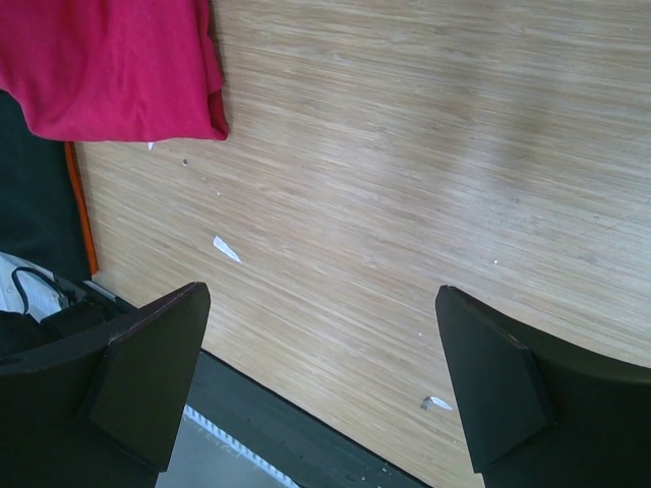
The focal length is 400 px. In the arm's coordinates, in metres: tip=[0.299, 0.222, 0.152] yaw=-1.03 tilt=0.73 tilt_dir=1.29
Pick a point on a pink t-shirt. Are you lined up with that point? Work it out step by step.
Pink t-shirt: pixel (112, 71)
Where the gripper would land if lowered vertically: (432, 207)
Error right in the image ≈ -0.271 m
Error up in the image ≈ 0.086 m
Image right, in the arm's axes = (cos(yaw), sin(yaw)) = (cos(-1.03), sin(-1.03)) = (0.515, -0.857)
Image up, in the arm's axes = (-sin(yaw), cos(yaw)) = (0.857, 0.515)
Move = error right × image right + error up × image up = -0.271 × (0.515, -0.857) + 0.086 × (0.857, 0.515) = (-0.066, 0.277) m
Target = tip + move = (0.299, 0.222) + (-0.066, 0.277) = (0.233, 0.499) m
Distance to move = √((-0.066)² + 0.277²) = 0.285 m
Lined up (within 0.02 m)? 0.285 ≥ 0.02, so no
